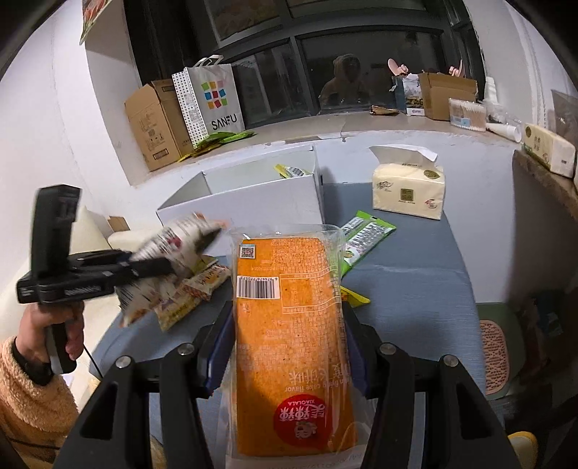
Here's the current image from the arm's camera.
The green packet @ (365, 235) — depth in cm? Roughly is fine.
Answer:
approx. 32 centimetres
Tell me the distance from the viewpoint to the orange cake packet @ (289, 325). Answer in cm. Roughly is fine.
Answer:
approx. 10 centimetres
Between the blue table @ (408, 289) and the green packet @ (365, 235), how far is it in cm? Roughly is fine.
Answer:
approx. 11 centimetres
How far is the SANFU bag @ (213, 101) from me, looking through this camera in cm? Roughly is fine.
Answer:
approx. 81 centimetres
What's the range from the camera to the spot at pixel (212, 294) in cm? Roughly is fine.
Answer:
approx. 32 centimetres
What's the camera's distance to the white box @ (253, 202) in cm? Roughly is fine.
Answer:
approx. 32 centimetres
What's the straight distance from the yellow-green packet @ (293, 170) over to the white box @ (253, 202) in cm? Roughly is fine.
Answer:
approx. 10 centimetres
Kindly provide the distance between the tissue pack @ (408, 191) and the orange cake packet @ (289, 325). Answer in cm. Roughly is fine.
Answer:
approx. 34 centimetres
